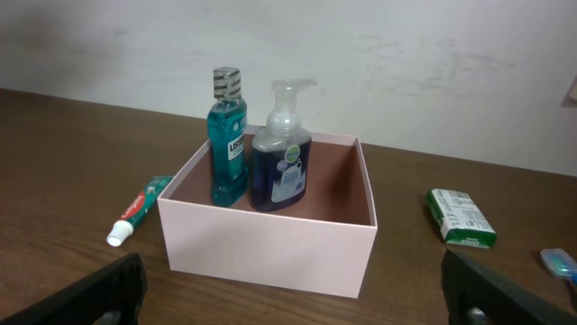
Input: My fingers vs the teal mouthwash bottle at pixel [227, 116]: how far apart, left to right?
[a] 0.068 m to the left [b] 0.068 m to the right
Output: a
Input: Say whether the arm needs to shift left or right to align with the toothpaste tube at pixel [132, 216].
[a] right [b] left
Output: b
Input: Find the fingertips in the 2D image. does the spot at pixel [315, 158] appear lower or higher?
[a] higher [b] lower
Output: a
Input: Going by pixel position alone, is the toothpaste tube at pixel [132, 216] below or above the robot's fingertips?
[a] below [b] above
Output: b
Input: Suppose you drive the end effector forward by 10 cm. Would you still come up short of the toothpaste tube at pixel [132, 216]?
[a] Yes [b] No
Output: a
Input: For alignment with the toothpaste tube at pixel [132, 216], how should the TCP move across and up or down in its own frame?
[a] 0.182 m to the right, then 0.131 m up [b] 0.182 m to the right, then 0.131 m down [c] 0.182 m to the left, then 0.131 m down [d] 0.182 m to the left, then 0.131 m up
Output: c
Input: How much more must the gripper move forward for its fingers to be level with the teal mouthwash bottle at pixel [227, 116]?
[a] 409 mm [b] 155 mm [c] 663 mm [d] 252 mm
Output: d
